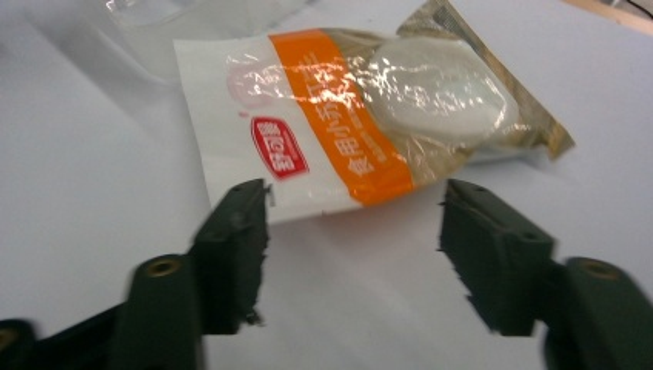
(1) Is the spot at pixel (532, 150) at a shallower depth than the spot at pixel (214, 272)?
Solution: Nope
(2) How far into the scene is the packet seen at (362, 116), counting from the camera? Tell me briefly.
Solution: That's 18.7cm.
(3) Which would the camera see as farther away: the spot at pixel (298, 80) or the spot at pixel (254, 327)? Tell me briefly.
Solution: The spot at pixel (298, 80), it's more distant.
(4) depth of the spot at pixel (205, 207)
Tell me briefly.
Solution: It's 19.4cm away.
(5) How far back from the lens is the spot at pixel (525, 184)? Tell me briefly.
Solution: Approximately 19.5cm.
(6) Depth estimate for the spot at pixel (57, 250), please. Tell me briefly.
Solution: Around 18.4cm.
